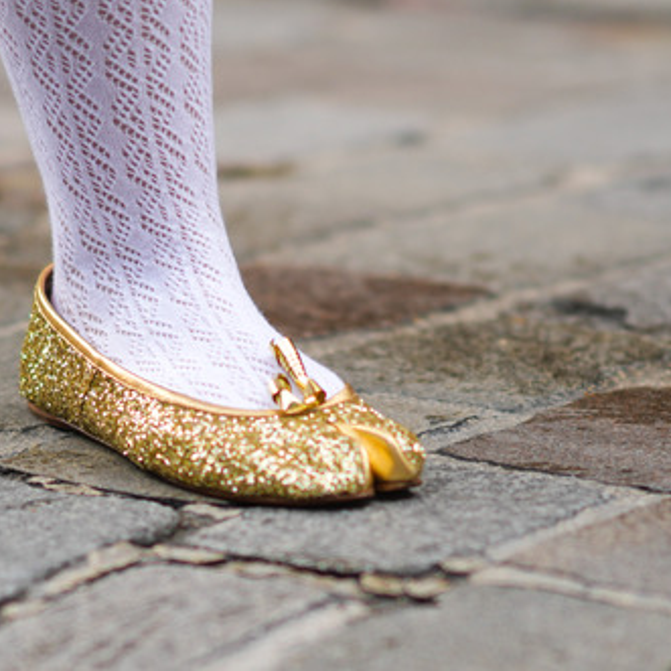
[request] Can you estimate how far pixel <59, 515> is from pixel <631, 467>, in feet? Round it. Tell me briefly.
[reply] 1 ft or so.
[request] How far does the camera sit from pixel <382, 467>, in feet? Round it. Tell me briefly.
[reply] 5 ft from the camera.
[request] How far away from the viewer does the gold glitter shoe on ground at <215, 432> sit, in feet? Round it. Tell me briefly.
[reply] Somewhere near 5 ft.
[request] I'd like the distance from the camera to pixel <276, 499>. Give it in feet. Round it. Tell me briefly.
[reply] About 5 ft.
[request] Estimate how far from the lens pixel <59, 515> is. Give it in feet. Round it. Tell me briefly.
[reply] Maybe 5 ft.
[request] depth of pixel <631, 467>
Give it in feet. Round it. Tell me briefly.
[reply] 5 ft, roughly.
